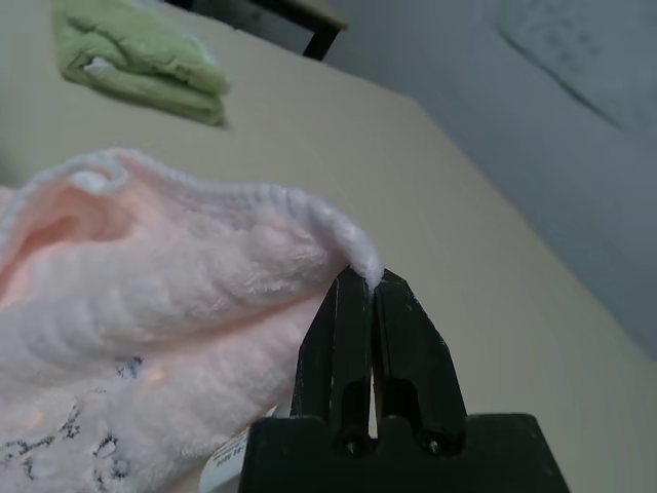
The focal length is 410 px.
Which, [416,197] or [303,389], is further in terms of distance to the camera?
[416,197]

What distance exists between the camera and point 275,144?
516mm

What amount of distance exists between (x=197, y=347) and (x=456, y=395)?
10.3cm

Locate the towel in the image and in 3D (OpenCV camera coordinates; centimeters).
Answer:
(154, 309), at (-5.9, 2.3, 14.1)

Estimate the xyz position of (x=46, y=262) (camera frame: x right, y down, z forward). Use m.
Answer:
(-0.110, 0.007, 0.161)

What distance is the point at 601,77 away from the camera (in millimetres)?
1017

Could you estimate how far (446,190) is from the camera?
2.490ft

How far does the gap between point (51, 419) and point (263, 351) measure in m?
0.079

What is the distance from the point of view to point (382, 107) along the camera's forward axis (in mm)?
949

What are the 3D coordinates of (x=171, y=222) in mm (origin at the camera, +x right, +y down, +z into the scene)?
(-61, -9, 164)

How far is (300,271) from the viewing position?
0.437ft

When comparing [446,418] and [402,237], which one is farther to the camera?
[402,237]

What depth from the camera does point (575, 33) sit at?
1053 mm

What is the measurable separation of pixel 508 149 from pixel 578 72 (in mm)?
254

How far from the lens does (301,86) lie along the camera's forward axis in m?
0.738

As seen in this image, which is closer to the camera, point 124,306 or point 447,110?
point 124,306

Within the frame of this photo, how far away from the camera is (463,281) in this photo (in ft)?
1.722

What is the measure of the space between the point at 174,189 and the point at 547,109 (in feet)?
4.024
